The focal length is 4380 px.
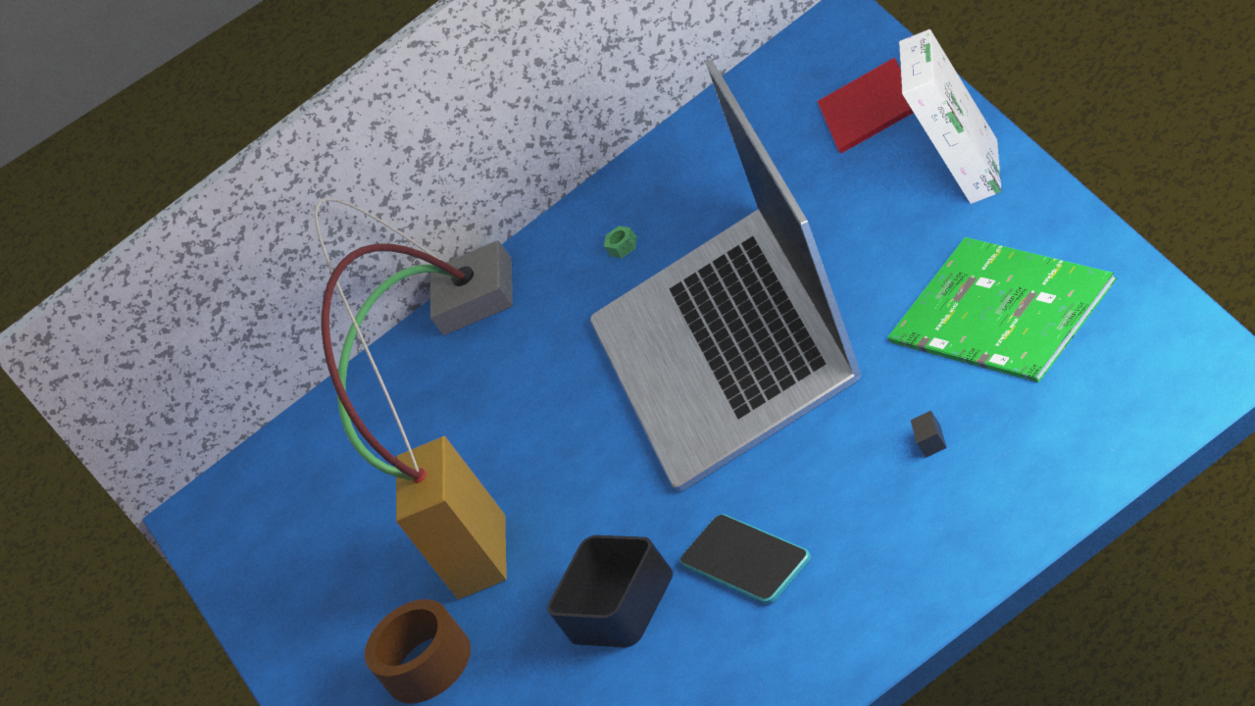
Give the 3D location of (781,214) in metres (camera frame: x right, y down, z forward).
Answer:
(0.164, -0.147, 4.649)

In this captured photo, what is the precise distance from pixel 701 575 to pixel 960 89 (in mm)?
614

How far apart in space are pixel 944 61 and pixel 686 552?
1.988 feet

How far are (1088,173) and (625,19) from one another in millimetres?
1050

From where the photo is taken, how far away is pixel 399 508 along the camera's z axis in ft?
15.214

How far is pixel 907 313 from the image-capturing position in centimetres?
465.9

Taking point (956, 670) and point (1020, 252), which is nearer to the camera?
point (1020, 252)

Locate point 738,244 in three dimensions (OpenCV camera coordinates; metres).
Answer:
(0.124, -0.121, 4.875)

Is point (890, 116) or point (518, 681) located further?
point (890, 116)

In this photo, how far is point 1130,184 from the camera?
19.074 ft

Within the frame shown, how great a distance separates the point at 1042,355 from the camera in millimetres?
4510

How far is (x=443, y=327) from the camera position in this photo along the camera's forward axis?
5035mm

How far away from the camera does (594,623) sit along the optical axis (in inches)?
177.79

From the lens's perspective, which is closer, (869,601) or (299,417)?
(869,601)

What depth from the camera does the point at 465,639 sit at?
464.2 centimetres

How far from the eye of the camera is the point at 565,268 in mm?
5021

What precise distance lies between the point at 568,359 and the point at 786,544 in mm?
498

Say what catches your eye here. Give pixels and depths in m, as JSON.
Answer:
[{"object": "block", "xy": [928, 433], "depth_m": 4.491}, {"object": "tray", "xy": [610, 590], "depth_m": 4.597}]
